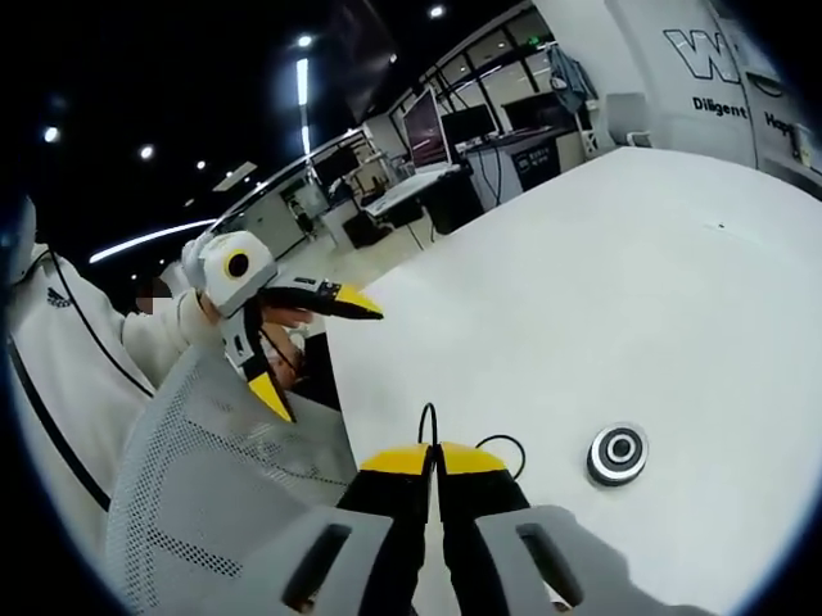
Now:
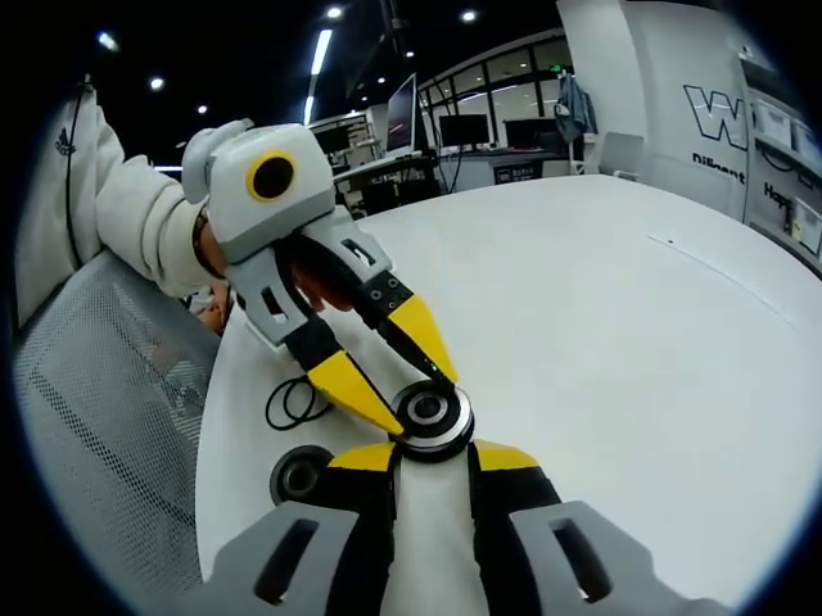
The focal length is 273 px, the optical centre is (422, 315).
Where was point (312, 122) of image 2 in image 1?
[313, 150]
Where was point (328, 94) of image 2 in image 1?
[325, 119]
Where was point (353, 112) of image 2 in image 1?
[350, 130]
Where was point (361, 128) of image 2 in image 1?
[362, 144]
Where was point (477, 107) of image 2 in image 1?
[471, 97]
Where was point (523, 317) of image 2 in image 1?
[645, 345]
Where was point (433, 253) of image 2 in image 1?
[534, 285]
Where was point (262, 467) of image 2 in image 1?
hidden
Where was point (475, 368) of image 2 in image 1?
[628, 403]
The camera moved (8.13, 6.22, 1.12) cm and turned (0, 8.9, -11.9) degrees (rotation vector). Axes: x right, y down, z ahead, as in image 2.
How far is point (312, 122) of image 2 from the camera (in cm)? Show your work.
Match in image 1: (313, 150)
Lens distortion: too large to triangulate
Estimated depth ≈ 430.7 cm
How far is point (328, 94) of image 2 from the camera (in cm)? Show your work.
Match in image 1: (325, 119)
Lens distortion: too large to triangulate
Estimated depth ≈ 348.2 cm
